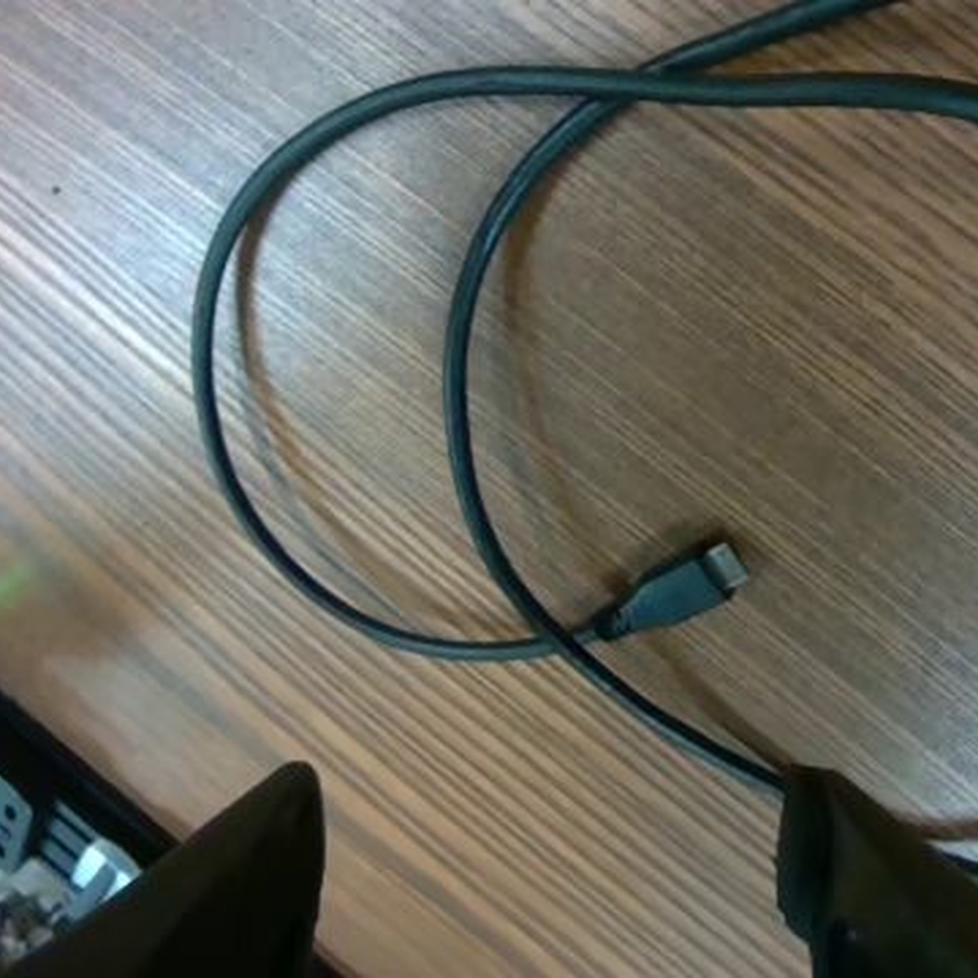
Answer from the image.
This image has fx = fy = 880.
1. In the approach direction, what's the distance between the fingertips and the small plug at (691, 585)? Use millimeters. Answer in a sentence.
Along where the gripper points, the separation between its tips and the small plug at (691, 585) is 111 mm.
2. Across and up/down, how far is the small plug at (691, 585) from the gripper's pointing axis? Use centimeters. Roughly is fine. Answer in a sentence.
It's 3 cm to the right and 4 cm down in the gripper's frame.
